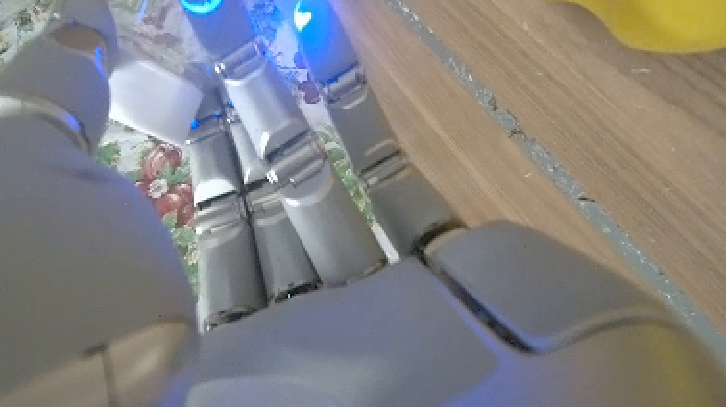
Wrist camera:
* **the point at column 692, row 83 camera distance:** 0.206 metres
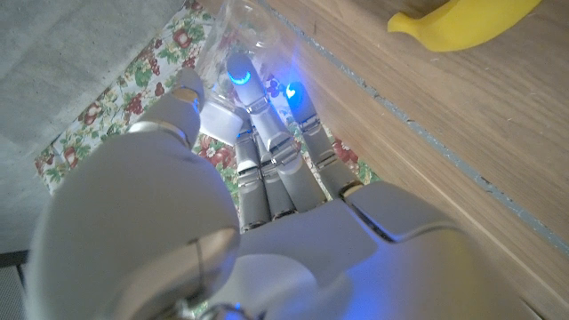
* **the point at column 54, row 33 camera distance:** 0.671 metres
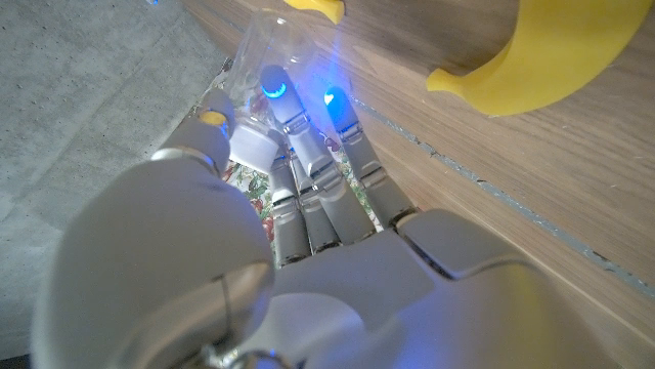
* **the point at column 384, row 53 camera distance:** 0.218 metres
